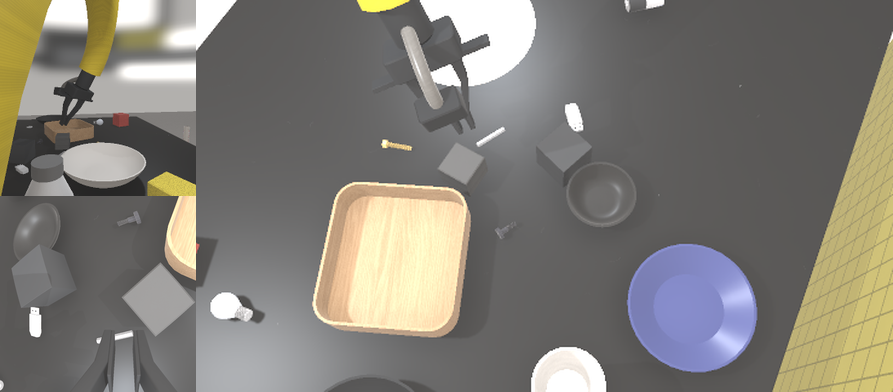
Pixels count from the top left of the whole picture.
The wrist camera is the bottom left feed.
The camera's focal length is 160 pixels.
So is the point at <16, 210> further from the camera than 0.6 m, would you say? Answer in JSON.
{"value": false}
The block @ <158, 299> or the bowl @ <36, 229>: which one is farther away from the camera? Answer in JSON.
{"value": "bowl"}
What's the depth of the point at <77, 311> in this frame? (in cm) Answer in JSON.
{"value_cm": 18.3}
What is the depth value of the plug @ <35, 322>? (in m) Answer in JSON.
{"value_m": 0.196}
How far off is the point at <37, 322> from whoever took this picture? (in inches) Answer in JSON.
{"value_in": 7.7}
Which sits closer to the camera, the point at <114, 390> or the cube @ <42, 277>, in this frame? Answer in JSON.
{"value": "cube @ <42, 277>"}
